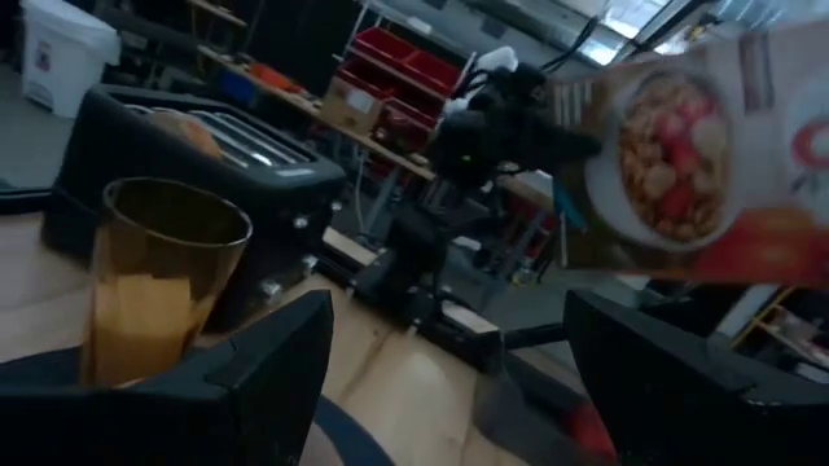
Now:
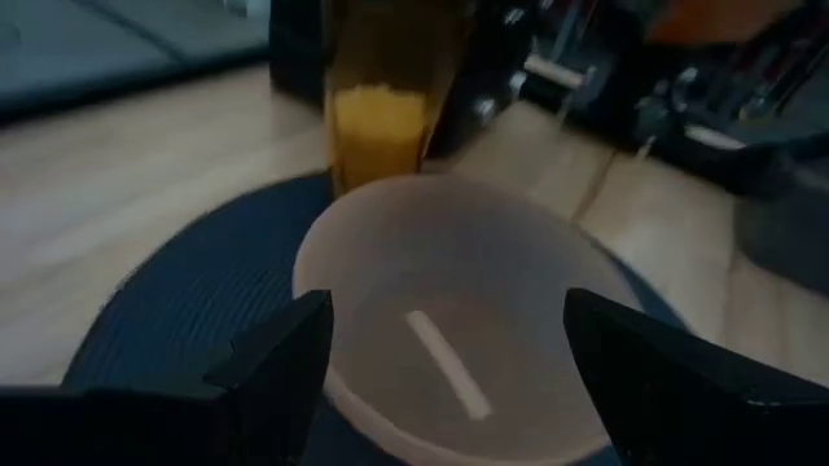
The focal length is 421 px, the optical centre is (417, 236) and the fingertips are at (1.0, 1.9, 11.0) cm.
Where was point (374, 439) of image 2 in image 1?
out of view
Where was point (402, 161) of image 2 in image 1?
[164, 356]
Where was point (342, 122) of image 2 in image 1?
[99, 315]
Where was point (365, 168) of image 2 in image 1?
[120, 359]
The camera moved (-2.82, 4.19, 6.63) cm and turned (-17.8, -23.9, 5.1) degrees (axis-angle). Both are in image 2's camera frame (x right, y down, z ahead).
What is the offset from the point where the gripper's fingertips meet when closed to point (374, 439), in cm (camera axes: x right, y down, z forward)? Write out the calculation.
In image 1: out of view, so can't triangulate
Depth by eye ≈ 15.5 cm
Right of the camera = (x − centre x) × depth ÷ focal length = (374 − 417) × 15.5 ÷ 421 = -1.6 cm
Down from the camera = (y − centre y) × depth ÷ focal length = (439 − 236) × 15.5 ÷ 421 = 7.5 cm
From the fingertips = (right, down, depth) − fingertips = (-1.6, 7.5, 15.5) − (1.0, 1.9, 11.0) = (-2.6, 5.6, 4.5) cm
Would closing now pinch that exact spot? no
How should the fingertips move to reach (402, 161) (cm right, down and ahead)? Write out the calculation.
In image 1: (164, 356)
Lens distortion: small
Without the rotation = (164, 356) rotated by (17.8, 23.9, -5.1) degrees = (374, 225)
Parallax in y = 225 − 161 = 64 px
Pixels from centre = 225 − 236 = -11 px
Depth = (focal length × move down − pixels from centre × move ahead) ÷ parallax = (421 × 4.19 − (-11) × 6.63) ÷ 64 = (1763.99 − (-72.93)) ÷ 64 = 1836.92 ÷ 64 = 28.7 cm
Right of the camera = (x − centre x) × depth ÷ focal length = (402 − 417) × 28.7 ÷ 421 = -1.0 cm
Down from the camera = (y − centre y) × depth ÷ focal length = (161 − 236) × 28.7 ÷ 421 = -5.1 cm
From the fingertips = (right, down, depth) − fingertips = (-1.0, -5.1, 28.7) − (1.0, 1.9, 11.0) = (-2.0, -7.0, 17.7) cm
Would closing now pinch that exact spot? no
